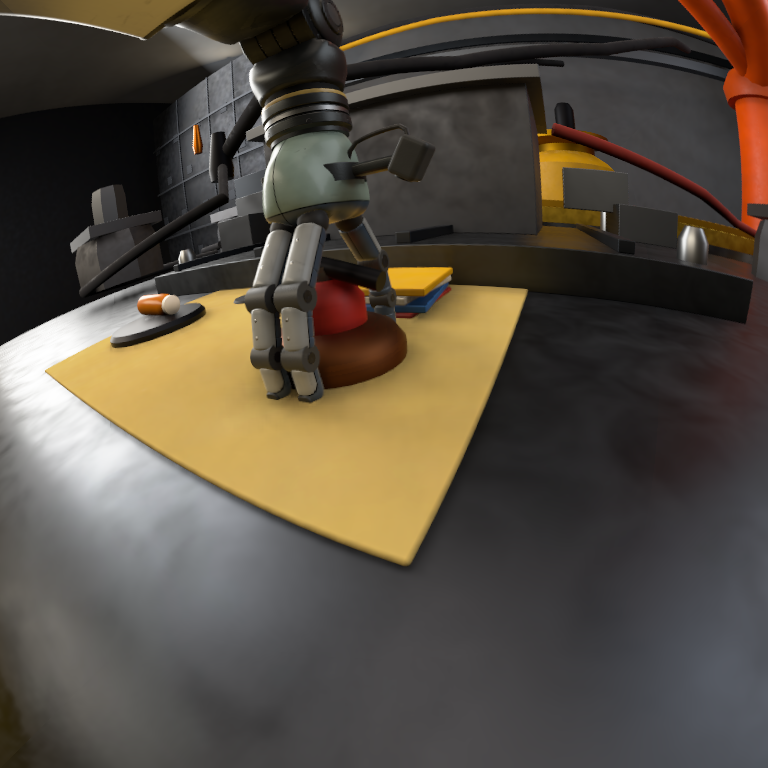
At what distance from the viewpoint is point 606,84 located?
7.160ft

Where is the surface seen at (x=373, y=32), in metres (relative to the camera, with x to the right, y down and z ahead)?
(-0.105, -3.529, 2.242)

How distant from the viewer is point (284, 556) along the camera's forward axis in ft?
0.359

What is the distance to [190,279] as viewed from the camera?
70.3cm

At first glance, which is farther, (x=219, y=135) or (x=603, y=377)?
(x=219, y=135)

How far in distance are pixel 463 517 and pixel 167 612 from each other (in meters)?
0.112

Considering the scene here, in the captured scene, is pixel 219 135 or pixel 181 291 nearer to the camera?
pixel 181 291

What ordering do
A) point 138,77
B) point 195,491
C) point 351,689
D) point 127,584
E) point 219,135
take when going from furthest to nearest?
1. point 138,77
2. point 219,135
3. point 195,491
4. point 127,584
5. point 351,689

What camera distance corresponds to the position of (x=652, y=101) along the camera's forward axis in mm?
2022

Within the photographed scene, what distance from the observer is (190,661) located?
7.0cm

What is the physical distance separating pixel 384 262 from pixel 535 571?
25.0 centimetres

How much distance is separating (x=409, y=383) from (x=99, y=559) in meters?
0.189

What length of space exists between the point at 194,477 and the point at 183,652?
9.1 centimetres

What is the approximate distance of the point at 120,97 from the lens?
8.582ft

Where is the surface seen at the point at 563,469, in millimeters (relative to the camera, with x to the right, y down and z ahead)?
(77, 37, 133)

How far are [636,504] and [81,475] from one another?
285 millimetres

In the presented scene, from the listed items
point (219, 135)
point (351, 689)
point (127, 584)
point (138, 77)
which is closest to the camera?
point (351, 689)

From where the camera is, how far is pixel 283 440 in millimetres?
167

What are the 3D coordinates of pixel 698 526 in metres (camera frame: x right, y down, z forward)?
(0.122, 0.055, 0.088)

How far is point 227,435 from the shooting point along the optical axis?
17.4 cm

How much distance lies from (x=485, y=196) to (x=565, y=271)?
1.009ft

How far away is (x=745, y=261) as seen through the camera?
47.36 inches
